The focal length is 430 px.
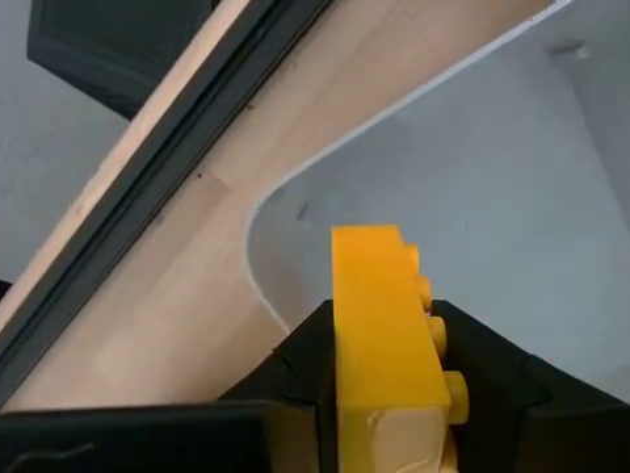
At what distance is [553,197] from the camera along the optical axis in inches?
7.26

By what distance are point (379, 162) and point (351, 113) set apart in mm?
24

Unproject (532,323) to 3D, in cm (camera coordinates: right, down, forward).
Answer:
(11.2, 4.5, 21.0)

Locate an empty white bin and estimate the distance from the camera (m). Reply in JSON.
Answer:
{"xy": [554, 209], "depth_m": 0.186}

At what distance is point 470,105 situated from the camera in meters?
0.173

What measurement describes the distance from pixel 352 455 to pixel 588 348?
0.660ft

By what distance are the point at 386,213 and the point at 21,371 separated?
21.1 centimetres

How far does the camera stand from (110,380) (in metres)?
0.240

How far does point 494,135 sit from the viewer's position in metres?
0.177

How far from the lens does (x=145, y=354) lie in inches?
9.20

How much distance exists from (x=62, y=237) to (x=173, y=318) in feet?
0.212

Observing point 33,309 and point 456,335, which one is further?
point 33,309

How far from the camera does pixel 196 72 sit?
0.586 ft

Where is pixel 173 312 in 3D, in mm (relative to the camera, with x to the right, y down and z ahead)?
(-72, 39, 224)

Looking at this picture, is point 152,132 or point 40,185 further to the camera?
point 40,185

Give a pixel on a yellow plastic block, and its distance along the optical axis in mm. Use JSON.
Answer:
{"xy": [381, 344], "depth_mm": 81}

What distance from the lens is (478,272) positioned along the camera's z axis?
20.1 centimetres

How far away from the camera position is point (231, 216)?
0.204 meters

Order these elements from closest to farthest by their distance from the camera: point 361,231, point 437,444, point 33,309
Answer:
point 437,444 → point 361,231 → point 33,309
